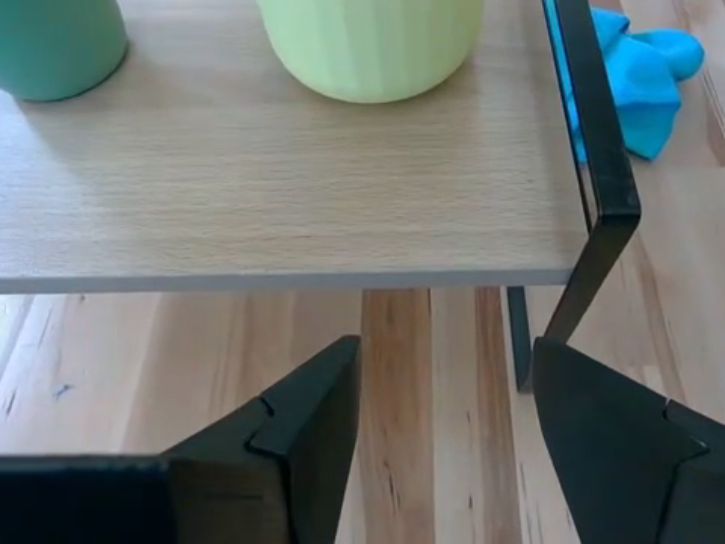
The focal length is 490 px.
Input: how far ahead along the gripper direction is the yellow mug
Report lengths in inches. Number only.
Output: 3.2
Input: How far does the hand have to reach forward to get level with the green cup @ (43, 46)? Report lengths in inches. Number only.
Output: 3.9
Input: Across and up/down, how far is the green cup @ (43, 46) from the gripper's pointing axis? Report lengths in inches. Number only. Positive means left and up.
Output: [5.8, 2.9]
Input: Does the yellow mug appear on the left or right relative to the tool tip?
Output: left
